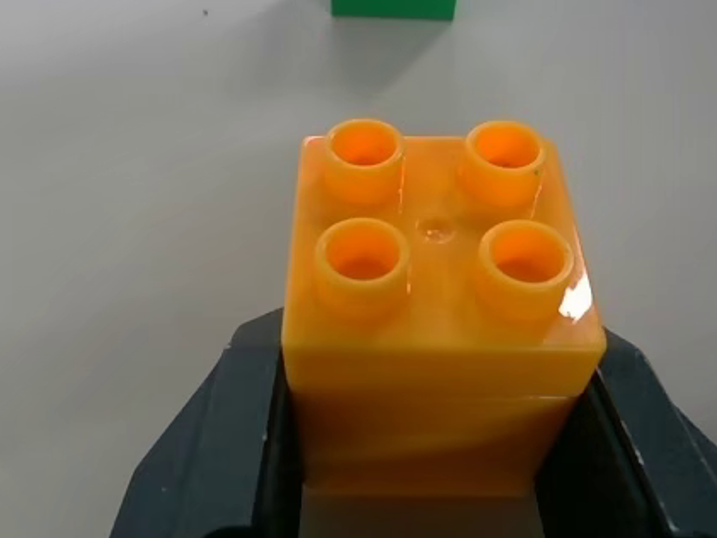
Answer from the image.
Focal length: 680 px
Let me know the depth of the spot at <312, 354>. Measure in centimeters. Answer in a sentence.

Looking through the camera, the spot at <312, 354> is about 6.9 cm away.

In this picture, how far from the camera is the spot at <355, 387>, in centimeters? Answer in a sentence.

In camera coordinates, the spot at <355, 387> has a depth of 7.2 cm.

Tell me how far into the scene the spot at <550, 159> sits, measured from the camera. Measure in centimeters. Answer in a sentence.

Along the camera's viewing axis, the spot at <550, 159> is 8.7 cm out.

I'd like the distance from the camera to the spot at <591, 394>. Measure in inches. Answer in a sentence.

Seen from the camera, the spot at <591, 394> lies at a depth of 2.8 in.

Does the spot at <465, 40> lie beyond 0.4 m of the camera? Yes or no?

no

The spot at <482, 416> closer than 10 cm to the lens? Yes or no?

yes

